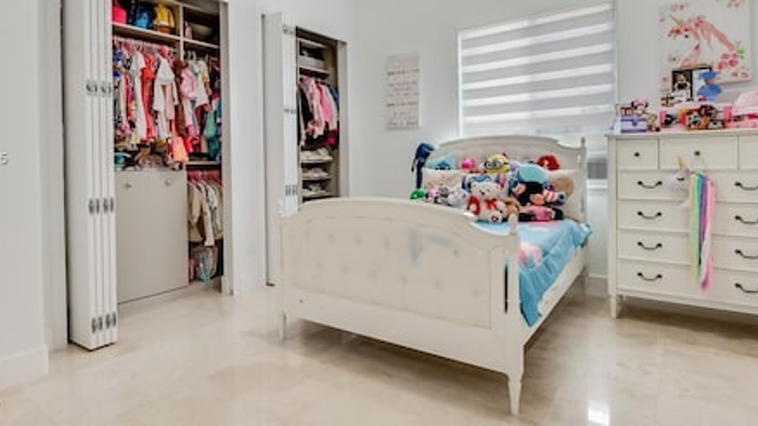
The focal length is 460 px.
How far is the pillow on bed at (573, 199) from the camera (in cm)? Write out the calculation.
Opposite edges: (567, 170), (567, 218)
Physical size ~ 32.7 cm
Size in the image = 218 - 170 = 48 px
Distance from the camera = focal length * physical size / size in the image = 460 * 32.7 / 48 = 313.4 cm
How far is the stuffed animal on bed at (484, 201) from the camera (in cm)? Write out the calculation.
Opposite edges: (487, 180), (488, 222)
Physical size ~ 25.7 cm
Size in the image = sqrt((488 - 487)**2 + (222 - 180)**2) = 42 px
Distance from the camera = focal length * physical size / size in the image = 460 * 25.7 / 42 = 281.5 cm
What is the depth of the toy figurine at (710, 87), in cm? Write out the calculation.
Opposite edges: (709, 68), (709, 102)
Physical size ~ 21.3 cm
Size in the image = 102 - 68 = 34 px
Distance from the camera = focal length * physical size / size in the image = 460 * 21.3 / 34 = 288.2 cm
